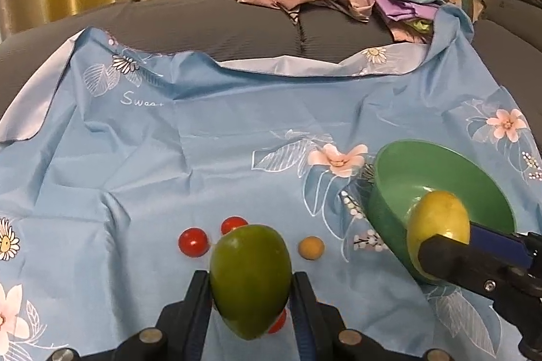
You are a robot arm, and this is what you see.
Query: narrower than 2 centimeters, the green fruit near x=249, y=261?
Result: No.
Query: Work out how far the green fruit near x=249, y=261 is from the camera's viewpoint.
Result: 10.5 centimeters.
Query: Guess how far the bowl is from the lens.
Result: 38.2 centimeters.
